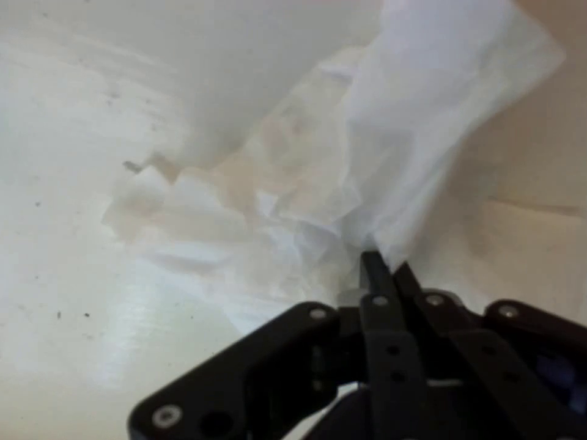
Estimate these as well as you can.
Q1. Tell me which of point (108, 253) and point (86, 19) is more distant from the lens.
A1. My answer is point (108, 253).

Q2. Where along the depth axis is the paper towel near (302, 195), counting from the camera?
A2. 0.156 m from the camera.

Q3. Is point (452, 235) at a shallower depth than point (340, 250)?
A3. no

